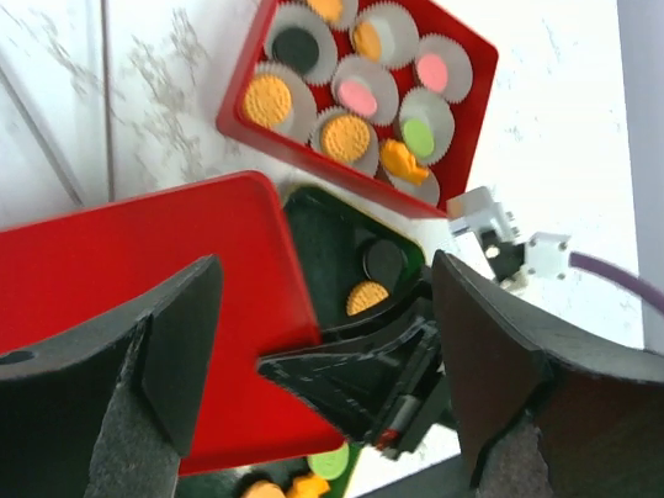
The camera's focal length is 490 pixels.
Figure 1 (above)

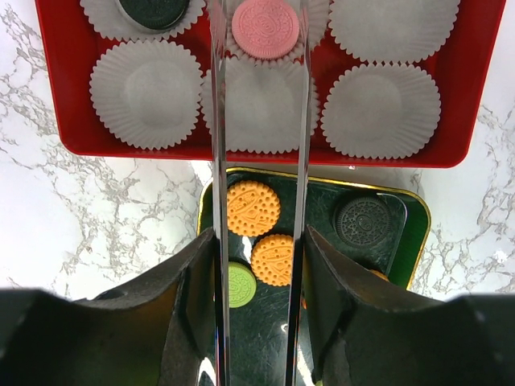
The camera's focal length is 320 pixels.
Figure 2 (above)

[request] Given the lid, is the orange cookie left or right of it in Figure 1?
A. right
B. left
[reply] A
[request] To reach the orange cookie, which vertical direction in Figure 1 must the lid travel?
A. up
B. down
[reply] A
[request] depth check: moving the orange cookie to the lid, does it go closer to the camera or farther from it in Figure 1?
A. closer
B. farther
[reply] A
